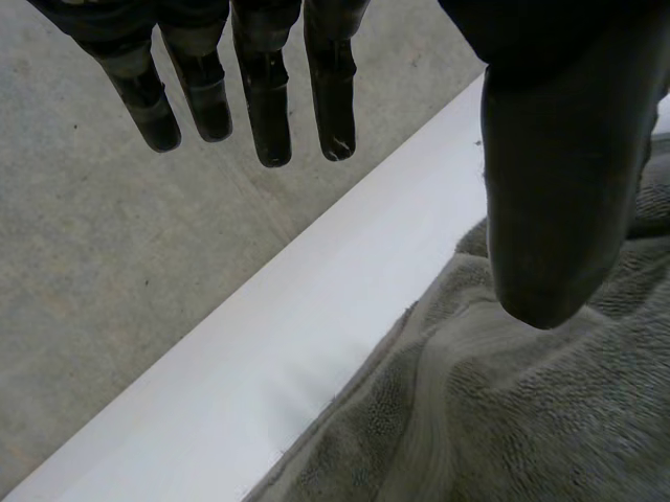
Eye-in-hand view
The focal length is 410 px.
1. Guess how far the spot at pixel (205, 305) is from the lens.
roughly 644 mm
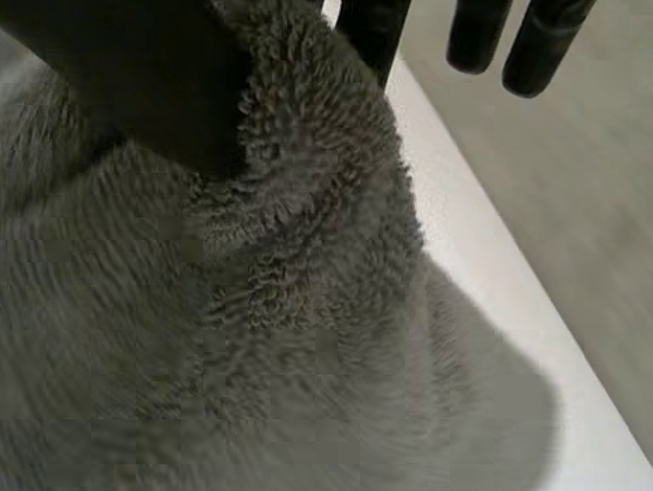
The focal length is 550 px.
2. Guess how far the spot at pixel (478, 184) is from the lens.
roughly 713 mm
